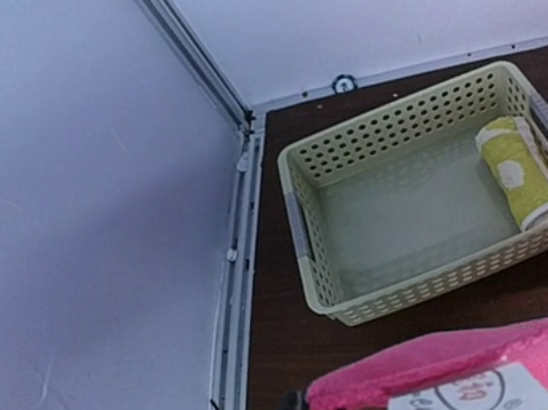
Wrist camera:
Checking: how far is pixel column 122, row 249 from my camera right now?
It's 452 millimeters away.

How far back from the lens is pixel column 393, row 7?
I'd say 556 millimeters.

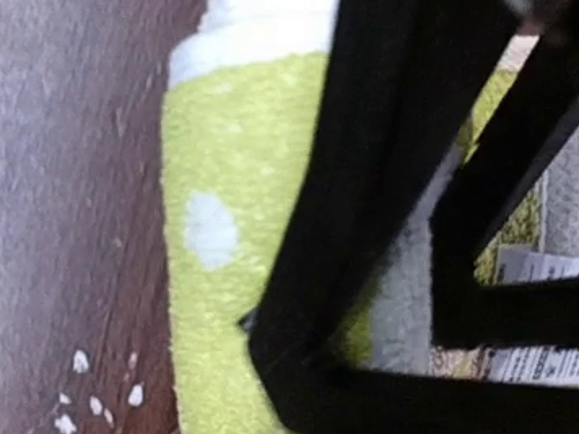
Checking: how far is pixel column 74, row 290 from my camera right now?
It's 103 millimeters away.

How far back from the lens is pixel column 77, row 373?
I'd say 104 millimeters.

